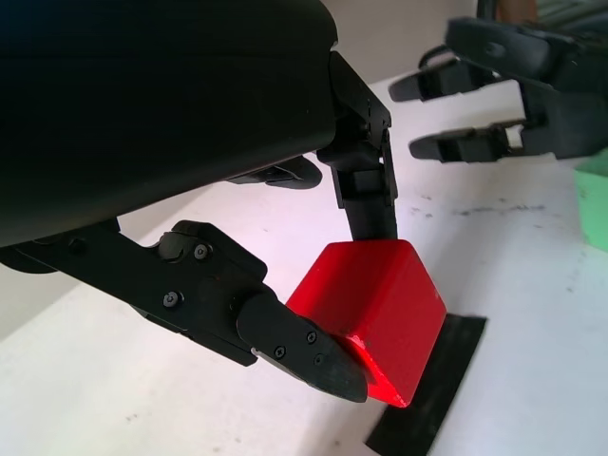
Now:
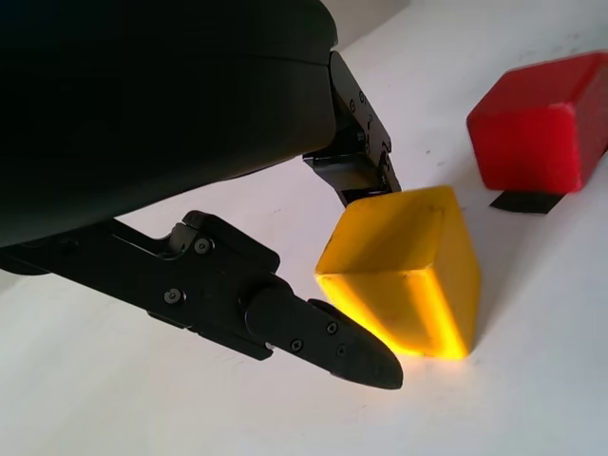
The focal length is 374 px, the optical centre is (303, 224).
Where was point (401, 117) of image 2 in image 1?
[273, 274]
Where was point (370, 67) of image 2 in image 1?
[246, 198]
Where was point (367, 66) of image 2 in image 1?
[243, 195]
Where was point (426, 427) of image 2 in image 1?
out of view
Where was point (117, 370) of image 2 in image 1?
out of view
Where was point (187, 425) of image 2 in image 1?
out of view
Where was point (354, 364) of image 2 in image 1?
on the gripper
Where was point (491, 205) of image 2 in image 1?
[363, 436]
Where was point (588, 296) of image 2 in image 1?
out of view
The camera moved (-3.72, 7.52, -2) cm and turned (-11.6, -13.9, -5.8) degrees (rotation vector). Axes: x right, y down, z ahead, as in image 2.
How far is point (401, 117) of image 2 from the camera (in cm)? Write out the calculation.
Match in image 1: (273, 274)
Lens distortion: small
With the camera's turn undone = (273, 274) rotated by (11.6, 13.9, 5.8) degrees = (363, 199)
Disparity in y = 199 − 117 = 82 px
Pixels from centre = 199 − 224 = -25 px
Depth = (focal length × move down − pixels from centre × move ahead) ÷ disparity = (374 × 7.52 − (-25) × (-2)) ÷ 82 = (2812.48 − 50) ÷ 82 = 2762.48 ÷ 82 = 33.7 cm
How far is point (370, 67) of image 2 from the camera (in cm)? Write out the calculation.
Match in image 1: (246, 198)
Lens distortion: small
With the camera's turn undone = (246, 198) rotated by (11.6, 13.9, 5.8) degrees = (344, 119)
Disparity in y = 119 − 67 = 52 px
Pixels from centre = 119 − 224 = -105 px
Depth = (focal length × move down − pixels from centre × move ahead) ÷ disparity = (374 × 7.52 − (-105) × (-2)) ÷ 52 = (2812.48 − 210) ÷ 52 = 2602.48 ÷ 52 = 50.0 cm
